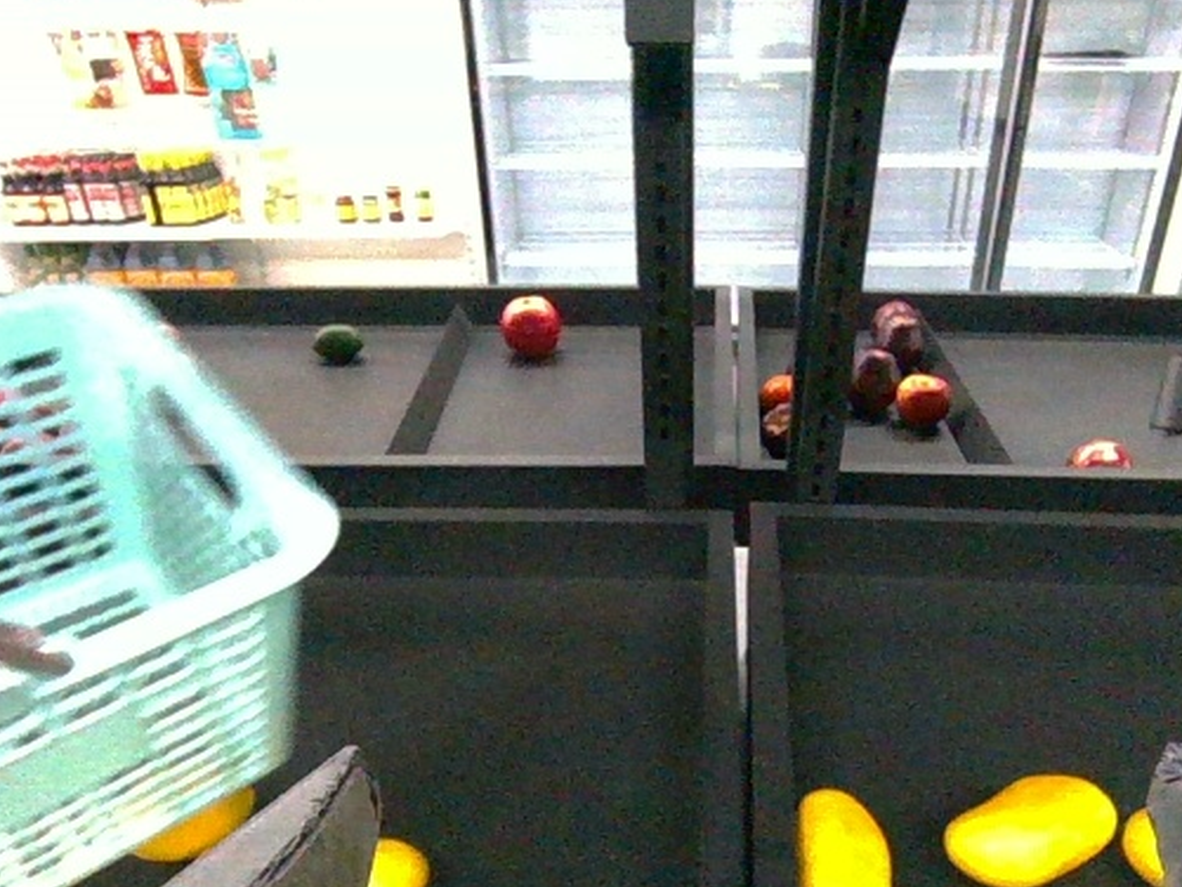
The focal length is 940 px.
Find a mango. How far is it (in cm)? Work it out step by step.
Location: (841, 843)
Endpoints: (800, 885), (889, 879)
Size in the image = √((889 − 800)² + (885 − 879)²) = 89 px
Physical size ≈ 5.6 cm
Depth = focal length × physical size ÷ size in the image = 940 × 5.6 ÷ 89 = 59.1 cm
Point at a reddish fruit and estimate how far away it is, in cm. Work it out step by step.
Location: (532, 319)
Endpoints: (530, 296), (530, 357)
Size in the image = 357 − 296 = 61 px
Physical size ≈ 9.4 cm
Depth = focal length × physical size ÷ size in the image = 940 × 9.4 ÷ 61 = 144.9 cm
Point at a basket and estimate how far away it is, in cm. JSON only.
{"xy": [102, 503], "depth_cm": 65.5}
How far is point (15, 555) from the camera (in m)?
0.622
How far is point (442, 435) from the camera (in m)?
1.217
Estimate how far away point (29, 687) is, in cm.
36.3
